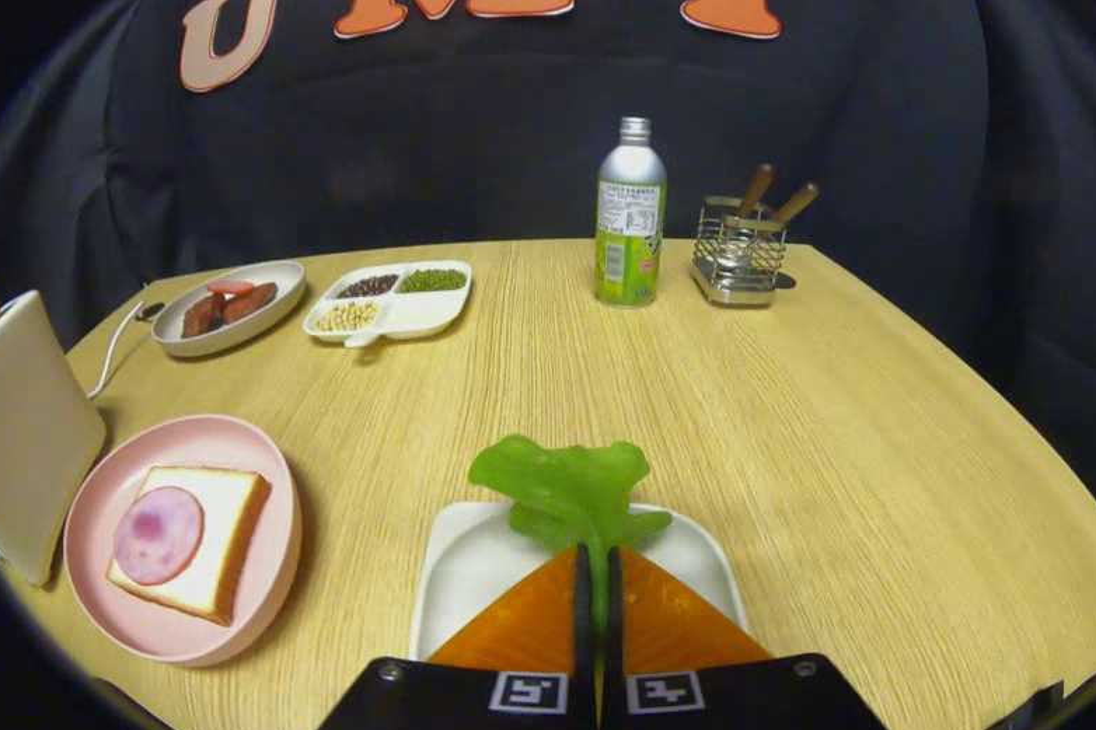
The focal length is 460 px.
1. Determine the physical width of the green bottle located at <629, 219>. Give it in inches.
2.6 inches.
2. Between the green bottle located at <629, 219> and the white square tray located at <477, 556>, what's the distance? Give it in inches.
13.7 inches.
3. Which has more distance from the camera: the green bottle located at <629, 219> or the white square tray located at <477, 556>?
The green bottle.
